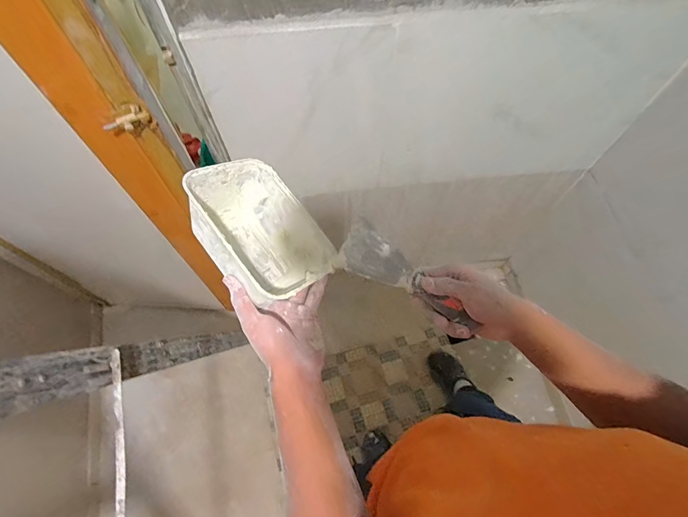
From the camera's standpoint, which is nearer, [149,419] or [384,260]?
[384,260]

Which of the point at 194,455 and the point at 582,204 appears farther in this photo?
the point at 194,455

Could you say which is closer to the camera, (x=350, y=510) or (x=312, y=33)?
(x=350, y=510)

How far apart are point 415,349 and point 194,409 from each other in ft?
2.78

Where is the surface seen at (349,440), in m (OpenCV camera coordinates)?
(0.020, 0.646, 1.323)

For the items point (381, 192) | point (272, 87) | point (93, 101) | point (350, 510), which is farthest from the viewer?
point (381, 192)

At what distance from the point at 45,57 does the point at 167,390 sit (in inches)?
44.50

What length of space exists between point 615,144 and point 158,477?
1716 mm

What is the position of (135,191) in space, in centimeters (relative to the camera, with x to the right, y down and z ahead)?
(-43.8, -14.1, 78.2)

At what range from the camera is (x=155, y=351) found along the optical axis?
0.62 m

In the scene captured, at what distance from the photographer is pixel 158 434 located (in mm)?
1290

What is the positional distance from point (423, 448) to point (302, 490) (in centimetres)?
15.7

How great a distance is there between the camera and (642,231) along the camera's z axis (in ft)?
3.50

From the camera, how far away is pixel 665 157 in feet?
2.92

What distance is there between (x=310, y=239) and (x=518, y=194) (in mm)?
982

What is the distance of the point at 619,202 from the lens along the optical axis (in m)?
1.05

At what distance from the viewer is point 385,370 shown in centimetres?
144.9

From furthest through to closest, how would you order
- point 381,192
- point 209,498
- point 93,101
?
point 209,498 → point 381,192 → point 93,101

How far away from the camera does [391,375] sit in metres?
1.44

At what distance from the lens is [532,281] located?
4.888ft

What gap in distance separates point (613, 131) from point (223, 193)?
0.99 meters

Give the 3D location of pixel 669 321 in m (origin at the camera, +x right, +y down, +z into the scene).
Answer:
(1.076, 0.208, 1.232)

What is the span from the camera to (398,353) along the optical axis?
1470 mm
